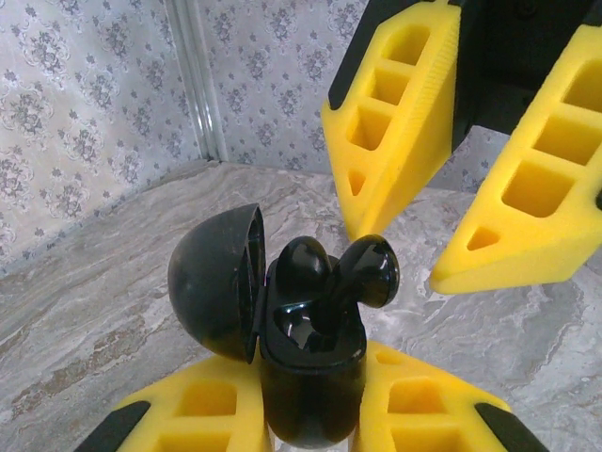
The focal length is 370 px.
Please tell me the depth of the protruding earbud as seen from the camera. Don't guess: give can't see it if it isn't shown.
=> 65 millimeters.
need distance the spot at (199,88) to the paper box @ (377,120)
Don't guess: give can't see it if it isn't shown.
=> can't see it
What is the depth value of the spot at (111,280)?
=> 430 millimeters.
